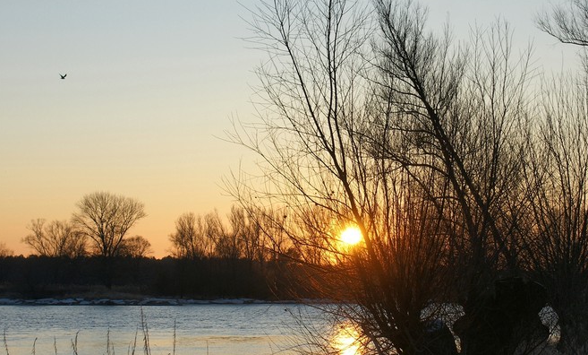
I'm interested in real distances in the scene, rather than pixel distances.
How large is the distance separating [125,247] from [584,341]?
7049 centimetres

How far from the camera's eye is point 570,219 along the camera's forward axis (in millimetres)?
13840

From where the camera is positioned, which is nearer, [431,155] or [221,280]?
[431,155]

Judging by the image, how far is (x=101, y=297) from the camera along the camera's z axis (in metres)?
67.1

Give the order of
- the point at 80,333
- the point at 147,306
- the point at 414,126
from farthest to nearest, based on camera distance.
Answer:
the point at 147,306
the point at 80,333
the point at 414,126

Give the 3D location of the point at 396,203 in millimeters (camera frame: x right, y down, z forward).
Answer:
(1180, 292, 9065)

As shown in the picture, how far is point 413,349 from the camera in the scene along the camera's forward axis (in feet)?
30.0

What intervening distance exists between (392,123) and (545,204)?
5282mm

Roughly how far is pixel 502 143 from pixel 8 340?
22.8m

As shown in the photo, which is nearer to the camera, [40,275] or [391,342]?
[391,342]

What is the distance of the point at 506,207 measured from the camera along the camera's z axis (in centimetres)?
1063

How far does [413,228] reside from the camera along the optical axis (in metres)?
8.99

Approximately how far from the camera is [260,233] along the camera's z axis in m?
9.53

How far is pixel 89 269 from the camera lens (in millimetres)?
74542

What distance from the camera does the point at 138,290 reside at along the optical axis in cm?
6904

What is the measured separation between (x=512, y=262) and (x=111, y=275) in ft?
221

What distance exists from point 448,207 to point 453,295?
1.06 meters

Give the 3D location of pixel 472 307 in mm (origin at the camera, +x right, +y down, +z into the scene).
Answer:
(2141, 1566, 9460)

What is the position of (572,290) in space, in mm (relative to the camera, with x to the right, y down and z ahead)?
(4699, 1896, 13221)

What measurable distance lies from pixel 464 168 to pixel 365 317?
7.63ft

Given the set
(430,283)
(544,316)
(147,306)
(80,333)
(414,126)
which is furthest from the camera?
(147,306)

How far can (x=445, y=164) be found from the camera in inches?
386
